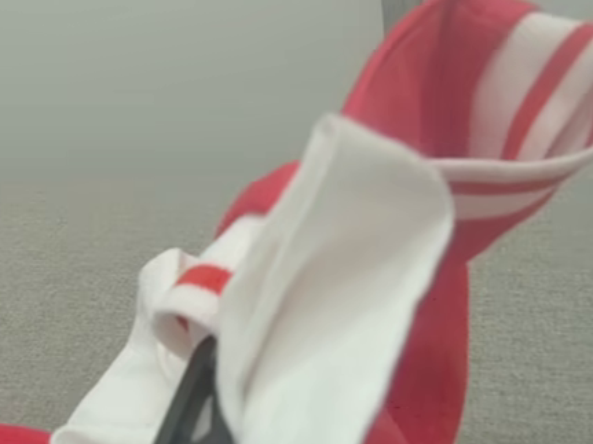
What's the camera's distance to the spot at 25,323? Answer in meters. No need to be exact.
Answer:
0.32
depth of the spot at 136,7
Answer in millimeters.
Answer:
666
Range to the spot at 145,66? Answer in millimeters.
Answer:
697
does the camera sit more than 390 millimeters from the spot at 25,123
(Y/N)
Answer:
Y.
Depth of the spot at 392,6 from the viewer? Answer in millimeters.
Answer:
630
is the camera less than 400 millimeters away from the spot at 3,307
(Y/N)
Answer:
Y.
